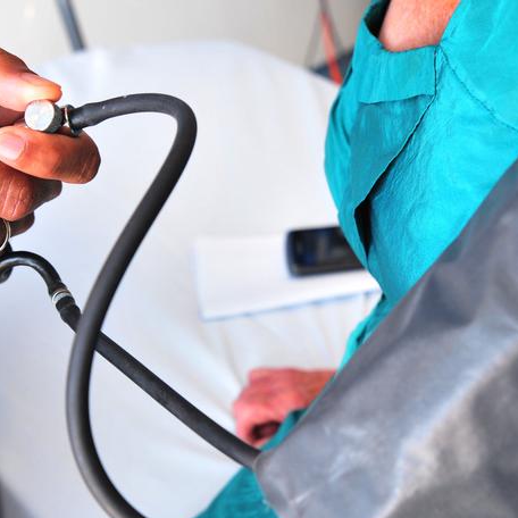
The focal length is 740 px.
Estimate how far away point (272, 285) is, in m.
0.960
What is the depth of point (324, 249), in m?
0.970
